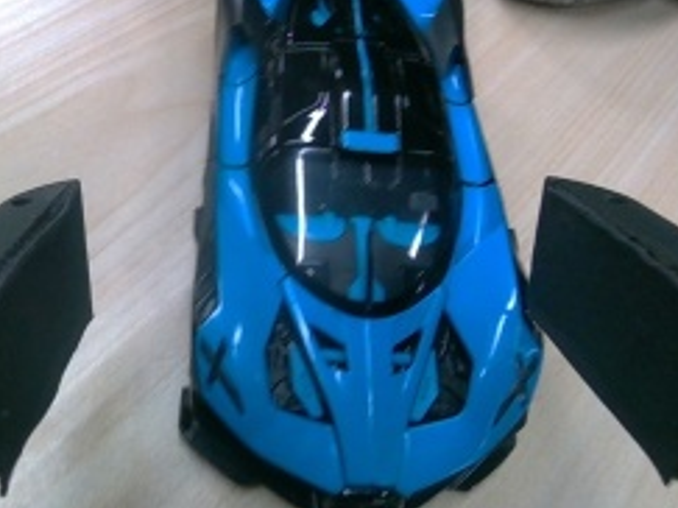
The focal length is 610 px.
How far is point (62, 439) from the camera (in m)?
0.116
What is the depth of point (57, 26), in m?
0.178
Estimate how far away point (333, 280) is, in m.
0.115
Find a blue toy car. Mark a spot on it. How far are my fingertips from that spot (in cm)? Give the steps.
Where the fingertips would meet: at (303, 216), depth ≈ 11.4 cm
Blue toy car: at (366, 350), depth ≈ 10.9 cm
Forward = object depth - fingertip depth = 10.9 - 11.4 = -0.5 cm
Right of the fingertips ≈ 1.1 cm
Down from the fingertips ≈ 2.4 cm
Straight-line distance = √(forward² + right² + down²) = √((-0.5)² + 1.1² + 2.4²) = 2.7 cm
